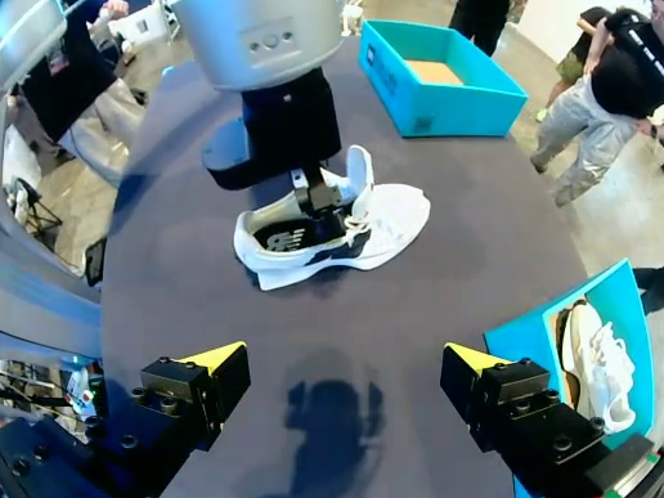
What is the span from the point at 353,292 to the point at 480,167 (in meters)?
0.385

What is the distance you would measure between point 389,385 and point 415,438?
92 millimetres

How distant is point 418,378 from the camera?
1.103 feet

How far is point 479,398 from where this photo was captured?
0.073 metres

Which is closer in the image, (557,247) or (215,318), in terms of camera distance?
(215,318)

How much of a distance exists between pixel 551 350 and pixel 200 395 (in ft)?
1.079

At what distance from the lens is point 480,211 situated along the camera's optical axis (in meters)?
0.450

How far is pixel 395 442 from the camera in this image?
0.978ft

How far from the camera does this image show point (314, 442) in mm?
299

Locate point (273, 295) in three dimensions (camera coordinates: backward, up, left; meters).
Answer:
(-0.384, -0.067, 0.085)

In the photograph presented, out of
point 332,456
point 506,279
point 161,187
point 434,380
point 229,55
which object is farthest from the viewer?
point 161,187

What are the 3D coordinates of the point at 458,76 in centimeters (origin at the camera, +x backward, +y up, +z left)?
(-63.6, 52.8, -37.7)

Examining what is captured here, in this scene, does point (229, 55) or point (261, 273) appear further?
point (261, 273)

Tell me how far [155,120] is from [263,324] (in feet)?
2.046

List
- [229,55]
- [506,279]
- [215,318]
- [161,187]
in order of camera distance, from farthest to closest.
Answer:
[161,187]
[506,279]
[215,318]
[229,55]

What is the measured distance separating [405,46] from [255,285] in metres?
0.773

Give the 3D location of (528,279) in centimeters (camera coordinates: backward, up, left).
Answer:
(-39.6, -5.6, -35.4)

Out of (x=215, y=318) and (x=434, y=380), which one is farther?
(x=215, y=318)

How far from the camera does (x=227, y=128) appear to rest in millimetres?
214

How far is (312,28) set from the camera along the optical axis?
0.108m

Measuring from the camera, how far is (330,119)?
182 millimetres

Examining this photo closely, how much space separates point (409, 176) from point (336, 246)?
0.774 feet

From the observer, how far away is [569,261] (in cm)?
41.0
